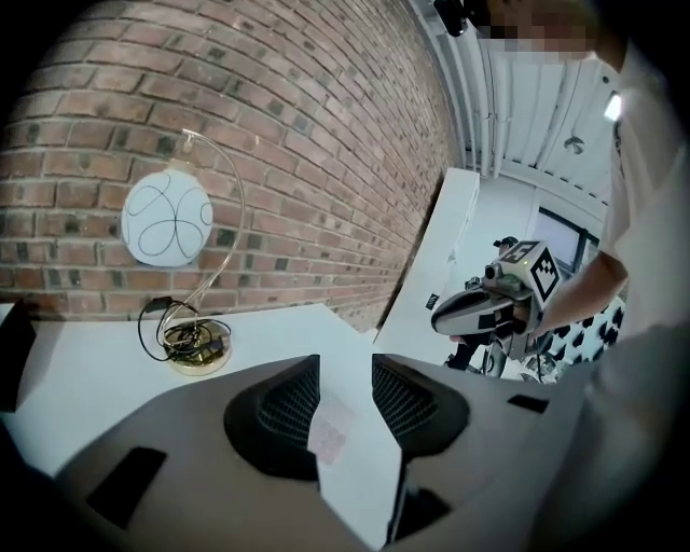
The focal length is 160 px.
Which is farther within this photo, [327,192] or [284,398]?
[327,192]

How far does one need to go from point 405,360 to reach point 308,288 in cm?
59.5

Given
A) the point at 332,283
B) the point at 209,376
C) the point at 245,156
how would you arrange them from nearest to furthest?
the point at 209,376 → the point at 245,156 → the point at 332,283

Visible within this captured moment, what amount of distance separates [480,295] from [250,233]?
20.29 inches

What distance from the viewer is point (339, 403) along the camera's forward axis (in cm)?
30.4

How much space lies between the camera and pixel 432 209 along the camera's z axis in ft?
4.370

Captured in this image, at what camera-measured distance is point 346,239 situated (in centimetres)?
68.9

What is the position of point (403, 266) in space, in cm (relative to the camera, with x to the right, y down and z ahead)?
(49.8, -6.0, 135.1)

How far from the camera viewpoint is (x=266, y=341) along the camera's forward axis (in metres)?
0.404

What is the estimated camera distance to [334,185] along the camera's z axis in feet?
1.722

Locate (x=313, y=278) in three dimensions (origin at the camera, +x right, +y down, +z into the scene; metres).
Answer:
(-0.131, 0.020, 0.641)

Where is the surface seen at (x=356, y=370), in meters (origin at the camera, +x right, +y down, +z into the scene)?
(0.029, 0.275, 0.420)

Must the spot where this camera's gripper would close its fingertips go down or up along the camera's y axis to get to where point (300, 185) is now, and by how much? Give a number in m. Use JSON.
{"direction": "up", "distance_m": 0.315}

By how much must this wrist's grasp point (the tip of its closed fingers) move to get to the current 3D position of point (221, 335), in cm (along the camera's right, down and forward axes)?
(-29.1, 8.8, 19.3)

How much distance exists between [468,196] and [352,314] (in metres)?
1.240

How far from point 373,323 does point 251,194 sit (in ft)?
4.389

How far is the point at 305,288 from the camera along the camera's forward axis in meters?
0.633

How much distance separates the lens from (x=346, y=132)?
44.9 cm

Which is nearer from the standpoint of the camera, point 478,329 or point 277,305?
point 478,329

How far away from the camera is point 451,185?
1.080 metres

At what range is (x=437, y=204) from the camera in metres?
1.156

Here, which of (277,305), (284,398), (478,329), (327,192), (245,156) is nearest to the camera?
(284,398)

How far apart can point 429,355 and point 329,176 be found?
1.427 metres

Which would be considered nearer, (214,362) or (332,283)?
(214,362)

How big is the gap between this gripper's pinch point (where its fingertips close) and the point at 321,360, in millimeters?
366

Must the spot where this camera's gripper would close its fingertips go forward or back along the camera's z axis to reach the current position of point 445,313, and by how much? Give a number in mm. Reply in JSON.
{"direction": "forward", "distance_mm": 83}

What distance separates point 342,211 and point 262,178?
0.319m
